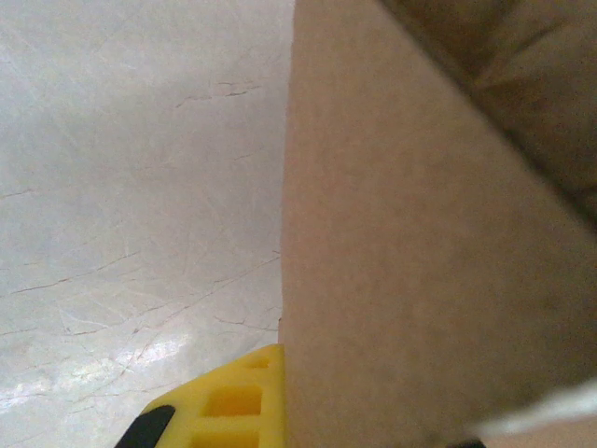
farther from camera: pixel [249, 86] or pixel [54, 179]? Answer in a sentence. It's pixel [249, 86].
Report the depth value at pixel [61, 52]. Use mm. Answer in a sentence. I'd estimate 124 mm.
what depth is pixel [242, 87] at
Use mm. Tell me briefly. Maybe 160 mm.
Tell me how far into the scene pixel [80, 323] sits, measured from the camera. Use mm. Answer in a sentence. It's about 142 mm away.
Depth to pixel [270, 62], please. Use mm. Tell me briefly. Looks like 165 mm.
What's the depth of pixel [85, 203] in this frame? Use mm. Answer in a sentence. I'd say 136 mm.
